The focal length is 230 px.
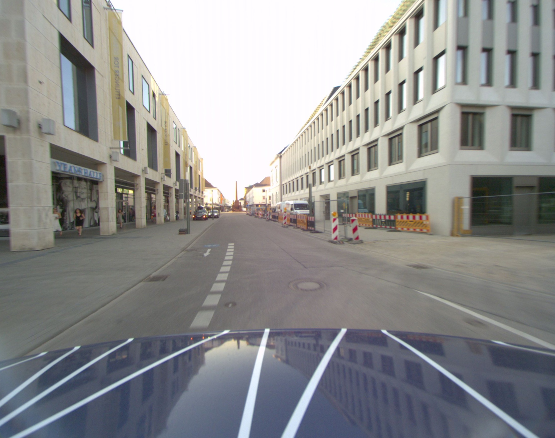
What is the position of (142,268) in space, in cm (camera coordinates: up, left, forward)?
(-147, 403, 660)

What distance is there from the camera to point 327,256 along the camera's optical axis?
8.00m

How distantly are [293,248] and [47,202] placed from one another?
9.98 meters

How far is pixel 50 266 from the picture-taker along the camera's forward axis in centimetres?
655

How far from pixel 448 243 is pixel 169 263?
11368 mm

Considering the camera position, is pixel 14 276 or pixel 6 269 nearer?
pixel 14 276

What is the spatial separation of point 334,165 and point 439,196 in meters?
12.8

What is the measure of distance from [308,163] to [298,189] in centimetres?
667

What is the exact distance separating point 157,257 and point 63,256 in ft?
10.9

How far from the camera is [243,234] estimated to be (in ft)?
47.9

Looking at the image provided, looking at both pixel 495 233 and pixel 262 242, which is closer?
pixel 262 242

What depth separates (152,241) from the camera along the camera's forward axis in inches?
464

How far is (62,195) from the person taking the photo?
13.5 meters

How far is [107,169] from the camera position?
12869 millimetres

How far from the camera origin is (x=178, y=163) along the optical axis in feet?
102

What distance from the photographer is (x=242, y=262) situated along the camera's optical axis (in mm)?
7313

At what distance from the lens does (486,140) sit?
1198 centimetres

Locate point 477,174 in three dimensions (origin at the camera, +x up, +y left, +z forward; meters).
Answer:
(2.24, -9.86, 11.69)

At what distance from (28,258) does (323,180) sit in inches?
1009

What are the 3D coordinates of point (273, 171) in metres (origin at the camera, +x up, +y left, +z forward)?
(11.92, 1.21, 56.47)

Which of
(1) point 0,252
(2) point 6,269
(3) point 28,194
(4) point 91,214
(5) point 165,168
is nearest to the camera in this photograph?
(2) point 6,269

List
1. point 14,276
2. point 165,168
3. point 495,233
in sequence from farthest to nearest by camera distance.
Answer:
1. point 165,168
2. point 495,233
3. point 14,276

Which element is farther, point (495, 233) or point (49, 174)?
point (495, 233)
